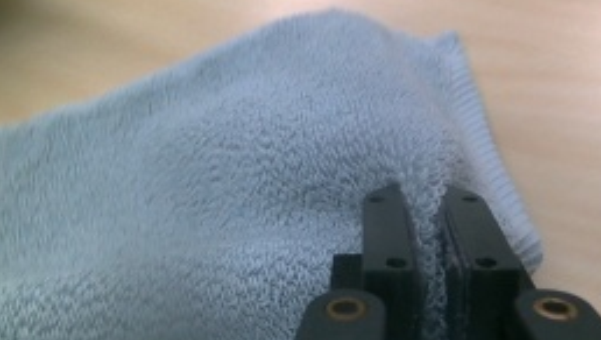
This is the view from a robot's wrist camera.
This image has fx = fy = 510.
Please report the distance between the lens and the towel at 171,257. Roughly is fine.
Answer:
13 centimeters
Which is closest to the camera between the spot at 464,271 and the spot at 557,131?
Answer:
The spot at 464,271
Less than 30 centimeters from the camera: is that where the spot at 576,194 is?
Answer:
Yes
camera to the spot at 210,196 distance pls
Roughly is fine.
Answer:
14 centimeters
